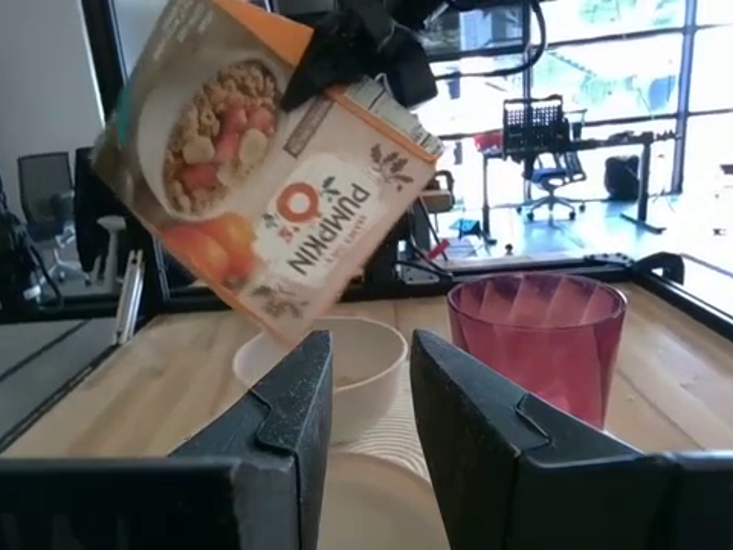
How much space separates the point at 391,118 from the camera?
44.0cm

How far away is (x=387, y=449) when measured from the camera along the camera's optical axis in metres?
0.41

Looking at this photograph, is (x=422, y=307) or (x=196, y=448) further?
(x=422, y=307)

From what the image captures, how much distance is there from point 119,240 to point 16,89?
3.51 meters

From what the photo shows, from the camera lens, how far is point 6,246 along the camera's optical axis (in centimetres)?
74.4

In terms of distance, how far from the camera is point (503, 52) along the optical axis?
334.7 cm

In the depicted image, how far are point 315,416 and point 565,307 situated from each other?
0.25 meters

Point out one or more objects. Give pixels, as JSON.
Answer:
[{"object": "bowl", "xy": [338, 355]}]

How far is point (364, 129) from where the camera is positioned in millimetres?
442

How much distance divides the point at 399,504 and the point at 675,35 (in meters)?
4.24

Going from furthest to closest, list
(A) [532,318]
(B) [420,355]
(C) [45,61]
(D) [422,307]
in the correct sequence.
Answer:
(C) [45,61] > (D) [422,307] > (A) [532,318] > (B) [420,355]

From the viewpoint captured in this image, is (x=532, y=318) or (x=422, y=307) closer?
(x=532, y=318)

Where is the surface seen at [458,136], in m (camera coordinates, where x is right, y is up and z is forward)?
(0.660, 0.998, 3.617)

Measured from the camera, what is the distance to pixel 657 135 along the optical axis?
368.0 cm

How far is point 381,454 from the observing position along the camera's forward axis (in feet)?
1.32

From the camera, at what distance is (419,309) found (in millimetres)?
700

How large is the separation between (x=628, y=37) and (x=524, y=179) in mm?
1180

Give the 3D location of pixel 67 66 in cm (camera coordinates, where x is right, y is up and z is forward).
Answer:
(-209.2, 146.0, 332.8)
